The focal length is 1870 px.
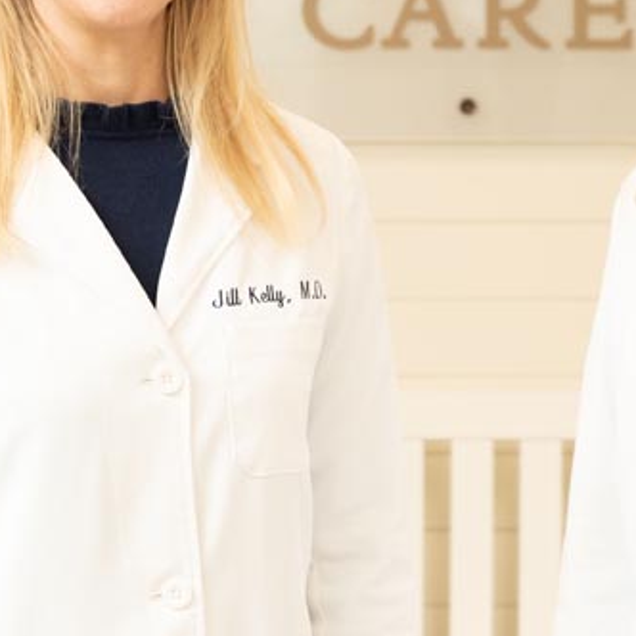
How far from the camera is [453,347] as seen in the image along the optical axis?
3.40 metres

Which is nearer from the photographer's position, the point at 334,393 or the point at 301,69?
the point at 334,393

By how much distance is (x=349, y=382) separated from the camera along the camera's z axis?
67.6 inches

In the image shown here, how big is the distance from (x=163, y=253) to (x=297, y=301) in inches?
4.9

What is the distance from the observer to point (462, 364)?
134 inches

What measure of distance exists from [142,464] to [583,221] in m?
1.97

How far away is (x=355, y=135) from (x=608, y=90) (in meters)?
0.47

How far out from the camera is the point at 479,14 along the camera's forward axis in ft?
10.9

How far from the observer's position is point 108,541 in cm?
151

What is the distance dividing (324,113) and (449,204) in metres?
0.28

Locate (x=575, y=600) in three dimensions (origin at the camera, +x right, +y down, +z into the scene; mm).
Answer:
(243, 266, 1773)

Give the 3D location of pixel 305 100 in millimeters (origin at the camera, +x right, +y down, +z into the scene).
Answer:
(-23, -393, 3367)

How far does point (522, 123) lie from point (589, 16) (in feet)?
0.75

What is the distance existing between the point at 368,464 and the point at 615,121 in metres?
1.75

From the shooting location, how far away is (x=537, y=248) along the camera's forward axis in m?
3.37

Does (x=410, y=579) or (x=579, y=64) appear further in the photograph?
(x=579, y=64)

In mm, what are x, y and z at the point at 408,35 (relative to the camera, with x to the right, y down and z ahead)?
(163, -510, 3340)

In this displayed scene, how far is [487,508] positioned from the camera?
3.30 metres

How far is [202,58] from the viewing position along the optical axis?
1.67 m

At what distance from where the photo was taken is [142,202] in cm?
161

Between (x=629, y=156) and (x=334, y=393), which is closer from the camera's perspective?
(x=334, y=393)
